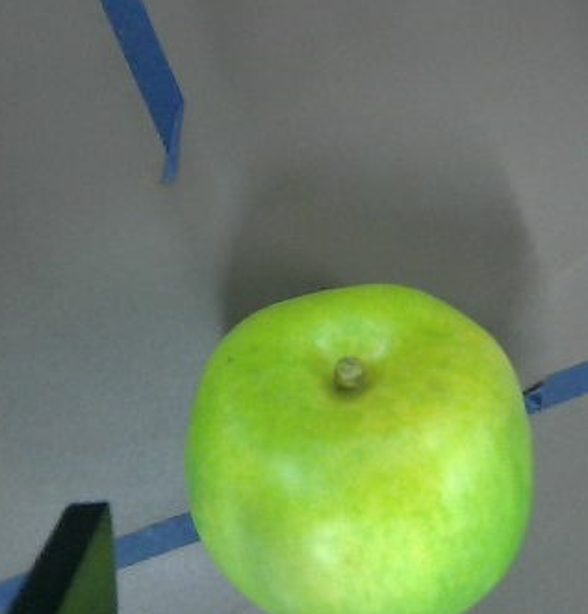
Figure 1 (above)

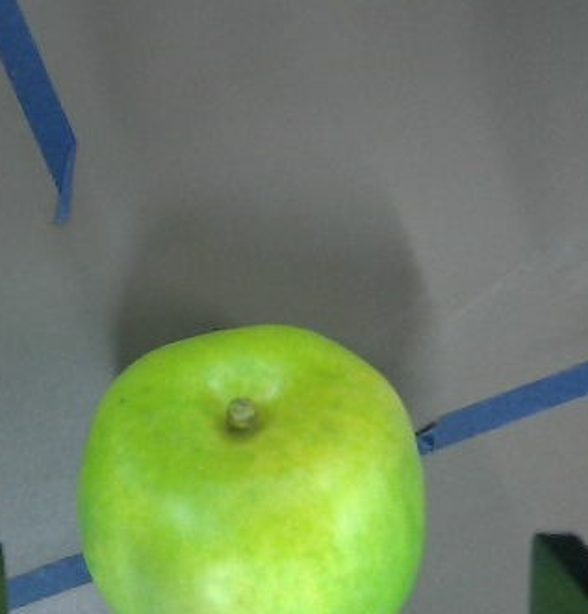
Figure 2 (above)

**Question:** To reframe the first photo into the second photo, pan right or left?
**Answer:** right

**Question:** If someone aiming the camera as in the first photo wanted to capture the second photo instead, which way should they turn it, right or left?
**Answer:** right

